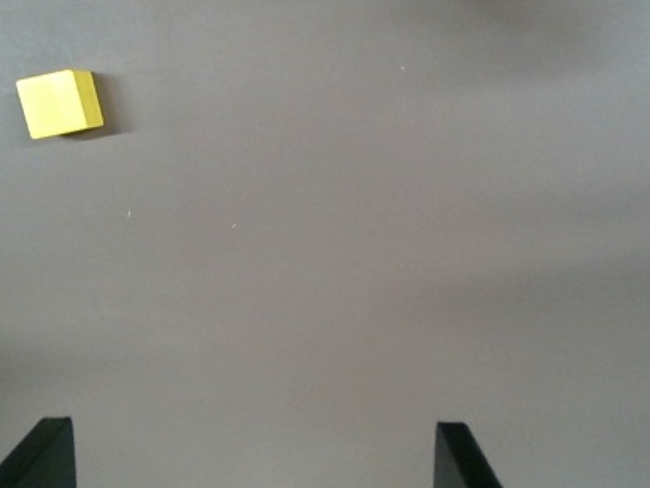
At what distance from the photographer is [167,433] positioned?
621 millimetres

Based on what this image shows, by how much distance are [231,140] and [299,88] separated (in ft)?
0.254

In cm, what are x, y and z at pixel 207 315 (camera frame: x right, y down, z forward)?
(-11.3, 6.8, 59.1)

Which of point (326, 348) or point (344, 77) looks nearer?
point (344, 77)

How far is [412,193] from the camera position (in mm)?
566

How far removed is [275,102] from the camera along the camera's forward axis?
1.786 feet

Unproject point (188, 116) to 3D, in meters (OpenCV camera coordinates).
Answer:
(-0.123, -0.115, 0.546)

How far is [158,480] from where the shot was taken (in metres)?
0.634

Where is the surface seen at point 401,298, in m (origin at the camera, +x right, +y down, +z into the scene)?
(0.072, 0.051, 0.590)

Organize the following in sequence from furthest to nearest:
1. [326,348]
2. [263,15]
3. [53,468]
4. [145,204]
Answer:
[326,348]
[145,204]
[263,15]
[53,468]

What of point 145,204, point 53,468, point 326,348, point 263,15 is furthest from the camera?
point 326,348

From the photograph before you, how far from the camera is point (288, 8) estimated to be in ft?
1.722

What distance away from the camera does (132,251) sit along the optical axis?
22.63 inches

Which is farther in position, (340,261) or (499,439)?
(499,439)

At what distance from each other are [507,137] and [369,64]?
0.463 feet

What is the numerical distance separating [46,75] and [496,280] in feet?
1.436

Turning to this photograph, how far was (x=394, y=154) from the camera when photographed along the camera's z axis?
1.830ft

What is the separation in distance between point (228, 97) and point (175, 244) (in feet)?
0.475

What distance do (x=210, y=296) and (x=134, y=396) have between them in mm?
132

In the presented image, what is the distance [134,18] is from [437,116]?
28.3 cm

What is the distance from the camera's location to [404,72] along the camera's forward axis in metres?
0.540

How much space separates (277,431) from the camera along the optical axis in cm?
62.2

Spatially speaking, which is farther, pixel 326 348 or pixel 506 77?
pixel 326 348
